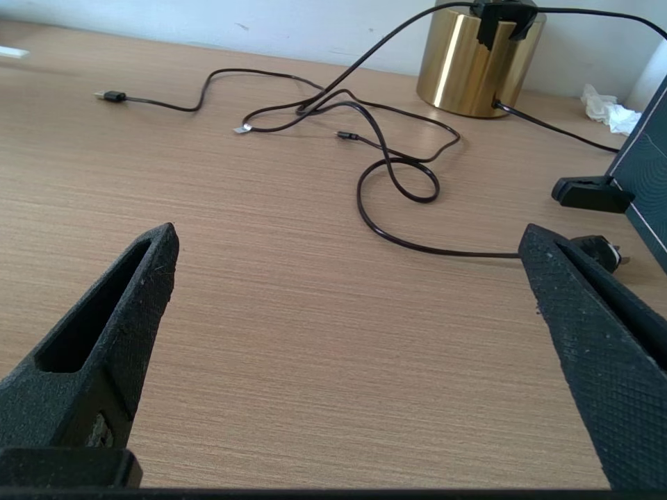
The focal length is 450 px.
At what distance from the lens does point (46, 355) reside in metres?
0.072

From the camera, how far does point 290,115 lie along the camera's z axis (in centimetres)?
47.0

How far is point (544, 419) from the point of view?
24.0 centimetres

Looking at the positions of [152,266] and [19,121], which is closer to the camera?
[152,266]

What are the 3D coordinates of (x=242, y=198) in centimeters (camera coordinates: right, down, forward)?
(-7.3, -4.1, 35.3)

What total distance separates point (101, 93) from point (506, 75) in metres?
0.432

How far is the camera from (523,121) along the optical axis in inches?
20.67

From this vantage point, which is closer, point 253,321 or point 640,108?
point 253,321

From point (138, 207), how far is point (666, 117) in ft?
1.423

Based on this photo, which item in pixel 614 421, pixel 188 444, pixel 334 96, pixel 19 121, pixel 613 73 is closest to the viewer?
pixel 614 421

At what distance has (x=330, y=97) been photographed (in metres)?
0.507

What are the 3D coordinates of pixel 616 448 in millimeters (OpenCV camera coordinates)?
(53, 37, 83)

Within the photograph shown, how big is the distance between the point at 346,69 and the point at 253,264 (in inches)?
15.13

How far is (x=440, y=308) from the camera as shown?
0.291 metres

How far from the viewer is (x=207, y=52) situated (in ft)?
1.896

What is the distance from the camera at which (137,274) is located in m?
0.092

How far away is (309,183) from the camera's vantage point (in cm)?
37.9

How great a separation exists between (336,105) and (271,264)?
0.263m

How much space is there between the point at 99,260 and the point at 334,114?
29.7 centimetres

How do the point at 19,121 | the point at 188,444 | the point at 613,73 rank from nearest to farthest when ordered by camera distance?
the point at 188,444, the point at 19,121, the point at 613,73

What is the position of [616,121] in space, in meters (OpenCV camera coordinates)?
(0.333, -0.151, 0.527)

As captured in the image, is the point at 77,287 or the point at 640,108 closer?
the point at 77,287

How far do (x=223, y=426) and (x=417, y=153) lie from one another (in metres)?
0.320
